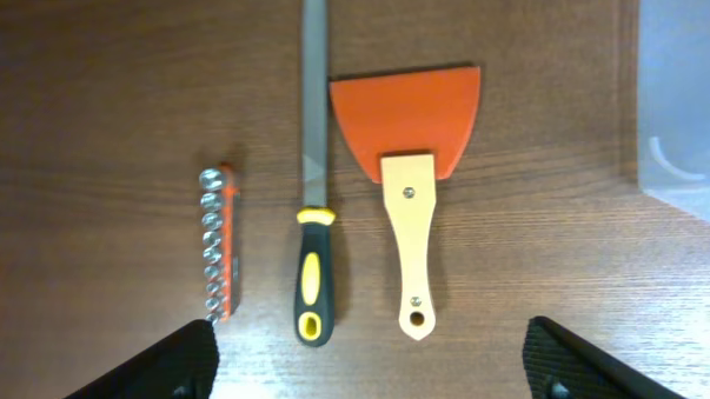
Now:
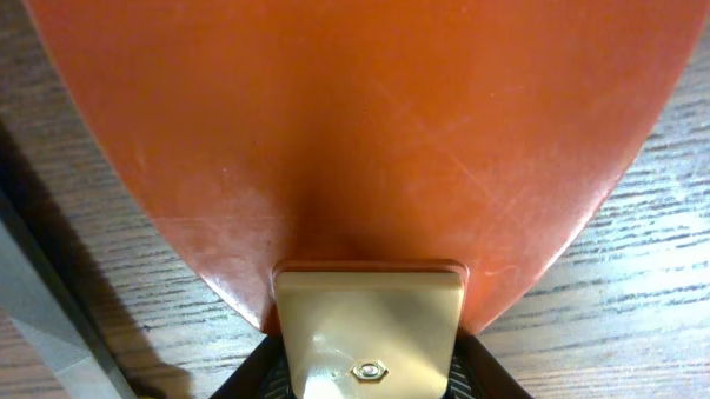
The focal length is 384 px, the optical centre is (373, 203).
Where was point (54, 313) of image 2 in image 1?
[318, 156]
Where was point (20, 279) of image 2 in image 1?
[314, 141]
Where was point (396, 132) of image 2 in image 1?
[436, 100]
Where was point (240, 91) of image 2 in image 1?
[400, 87]
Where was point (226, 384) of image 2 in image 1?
on the gripper
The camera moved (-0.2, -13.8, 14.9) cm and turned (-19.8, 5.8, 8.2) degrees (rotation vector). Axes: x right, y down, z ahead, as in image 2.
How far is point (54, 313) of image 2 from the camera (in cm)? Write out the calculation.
Same point in image 1: (318, 156)
Lens distortion: small
Without the rotation = (318, 156) rotated by (19.8, -5.8, -8.2) degrees = (252, 20)
Disparity in y = 20 - 313 = -293 px
Pixels from centre = 20 - 203 = -183 px
Depth = (focal length * move down - pixels from centre * move ahead) / disparity = (384 * (-13.8) - (-183) * 14.9) / (-293) = (-5299.2 - (-2726.7)) / (-293) = -2572.5 / (-293) = 8.8 cm
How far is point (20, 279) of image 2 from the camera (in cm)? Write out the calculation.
Same point in image 1: (314, 141)
Lens distortion: small
Without the rotation = (314, 141) rotated by (19.8, -5.8, -8.2) degrees = (243, 1)
Disparity in y = 1 - 279 = -278 px
Pixels from centre = 1 - 203 = -202 px
Depth = (focal length * move down - pixels from centre * move ahead) / disparity = (384 * (-13.8) - (-202) * 14.9) / (-278) = (-5299.2 - (-3009.8)) / (-278) = -2289.4 / (-278) = 8.2 cm
